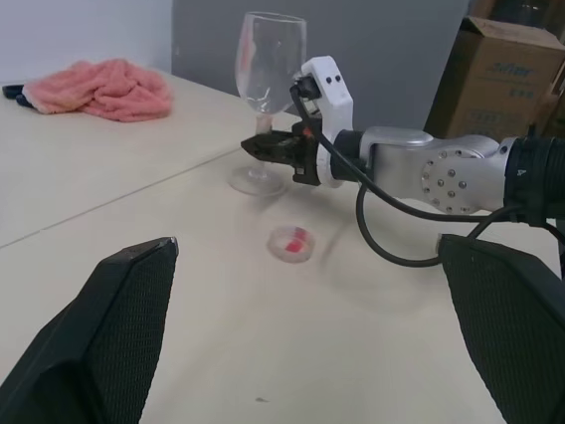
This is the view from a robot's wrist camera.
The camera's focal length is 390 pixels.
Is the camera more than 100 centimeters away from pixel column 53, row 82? No
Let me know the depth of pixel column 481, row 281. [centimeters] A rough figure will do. Estimated at 8 centimeters.
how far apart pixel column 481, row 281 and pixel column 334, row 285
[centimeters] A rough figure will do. About 24 centimeters.
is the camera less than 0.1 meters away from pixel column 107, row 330 Yes
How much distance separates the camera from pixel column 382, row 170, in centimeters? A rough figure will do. Approximately 34 centimeters.
